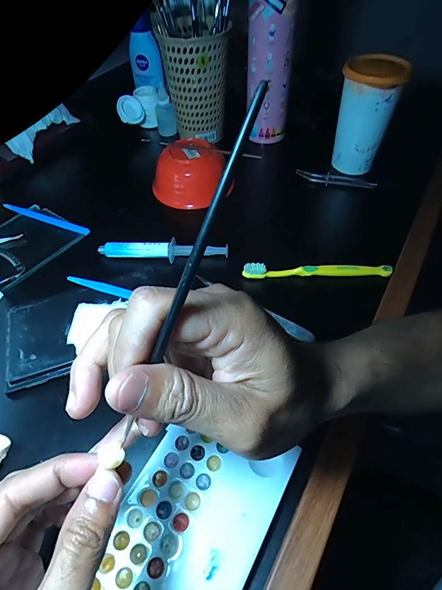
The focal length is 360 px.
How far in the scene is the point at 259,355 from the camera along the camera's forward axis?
15.7 centimetres

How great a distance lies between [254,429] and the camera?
150 millimetres

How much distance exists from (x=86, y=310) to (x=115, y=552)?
19.3 cm

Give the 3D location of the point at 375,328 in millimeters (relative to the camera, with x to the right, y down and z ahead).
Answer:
(112, 25, 259)

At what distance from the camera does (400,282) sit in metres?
0.366

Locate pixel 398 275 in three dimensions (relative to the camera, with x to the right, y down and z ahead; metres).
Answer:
(0.186, -0.020, 0.372)

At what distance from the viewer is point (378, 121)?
0.431 metres

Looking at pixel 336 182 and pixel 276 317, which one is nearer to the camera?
pixel 276 317

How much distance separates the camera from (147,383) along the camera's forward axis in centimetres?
13.7

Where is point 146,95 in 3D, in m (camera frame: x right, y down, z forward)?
(-0.119, -0.318, 0.566)

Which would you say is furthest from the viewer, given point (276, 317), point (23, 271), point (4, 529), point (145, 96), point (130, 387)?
point (145, 96)

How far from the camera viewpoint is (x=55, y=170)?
57.3cm

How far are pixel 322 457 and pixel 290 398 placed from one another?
125 millimetres

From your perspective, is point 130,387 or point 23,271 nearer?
point 130,387

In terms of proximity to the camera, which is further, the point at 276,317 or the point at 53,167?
the point at 53,167

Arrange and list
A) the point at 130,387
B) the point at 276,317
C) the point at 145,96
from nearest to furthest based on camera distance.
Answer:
the point at 130,387 → the point at 276,317 → the point at 145,96

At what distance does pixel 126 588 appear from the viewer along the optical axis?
215 mm

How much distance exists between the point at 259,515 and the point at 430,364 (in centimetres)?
15.5

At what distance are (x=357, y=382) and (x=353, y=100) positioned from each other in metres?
0.369

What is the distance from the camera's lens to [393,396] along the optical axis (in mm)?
234

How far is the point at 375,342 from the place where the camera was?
232mm

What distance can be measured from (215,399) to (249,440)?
0.89 inches

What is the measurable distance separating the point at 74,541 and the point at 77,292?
0.817 ft
